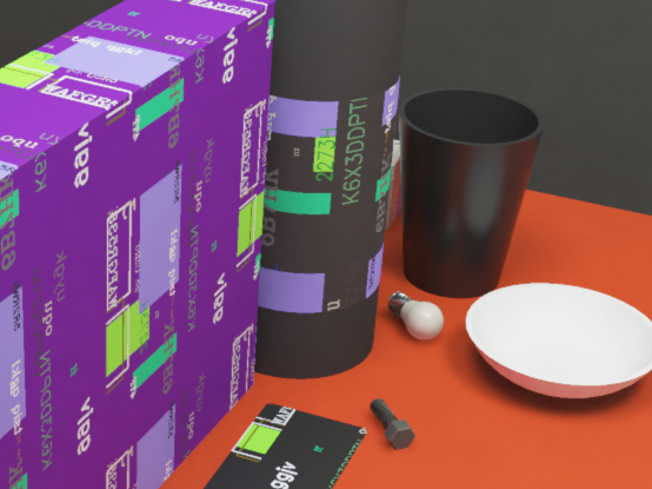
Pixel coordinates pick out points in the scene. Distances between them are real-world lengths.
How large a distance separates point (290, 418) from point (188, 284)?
4.55 inches

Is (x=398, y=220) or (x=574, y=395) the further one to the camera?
(x=398, y=220)

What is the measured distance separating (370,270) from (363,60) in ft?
0.392

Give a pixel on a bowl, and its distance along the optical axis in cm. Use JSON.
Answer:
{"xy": [564, 339], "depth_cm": 85.0}

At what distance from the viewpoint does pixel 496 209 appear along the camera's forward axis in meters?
0.860

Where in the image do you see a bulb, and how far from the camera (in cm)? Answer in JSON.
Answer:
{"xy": [417, 316], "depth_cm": 83.6}

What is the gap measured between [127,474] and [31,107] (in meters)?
0.184

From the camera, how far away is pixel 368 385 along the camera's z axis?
803 millimetres

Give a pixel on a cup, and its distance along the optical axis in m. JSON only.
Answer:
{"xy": [463, 185], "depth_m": 0.848}

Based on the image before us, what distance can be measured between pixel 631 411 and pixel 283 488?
19.6cm

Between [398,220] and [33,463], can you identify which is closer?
[33,463]

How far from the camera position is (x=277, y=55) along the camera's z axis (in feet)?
2.376

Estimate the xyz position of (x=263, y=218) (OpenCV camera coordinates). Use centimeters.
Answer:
(-3.1, -1.3, 76.5)

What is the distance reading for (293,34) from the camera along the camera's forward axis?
0.717 meters

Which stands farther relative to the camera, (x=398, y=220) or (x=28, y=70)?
(x=398, y=220)

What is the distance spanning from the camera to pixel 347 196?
76.0 cm

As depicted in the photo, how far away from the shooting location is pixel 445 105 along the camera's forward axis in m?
0.903

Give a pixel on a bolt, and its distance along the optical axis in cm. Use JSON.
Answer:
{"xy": [392, 425], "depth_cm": 75.1}

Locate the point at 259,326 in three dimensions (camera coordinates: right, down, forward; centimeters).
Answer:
(-3.4, 4.2, 79.3)

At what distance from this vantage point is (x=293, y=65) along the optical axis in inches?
28.50

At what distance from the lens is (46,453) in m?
0.599
